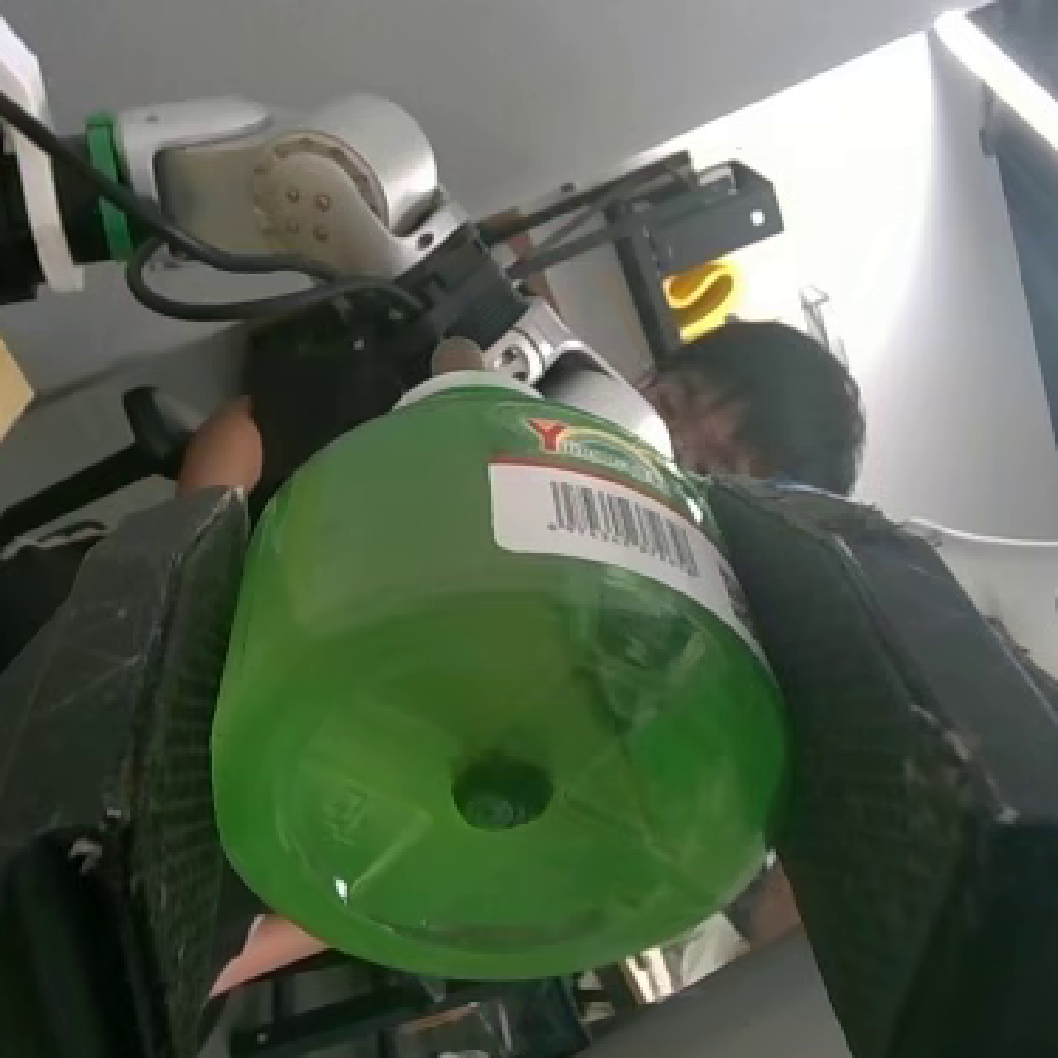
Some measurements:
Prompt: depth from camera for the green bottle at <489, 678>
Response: 7.4 cm

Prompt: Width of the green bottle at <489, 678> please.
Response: 3.9 cm

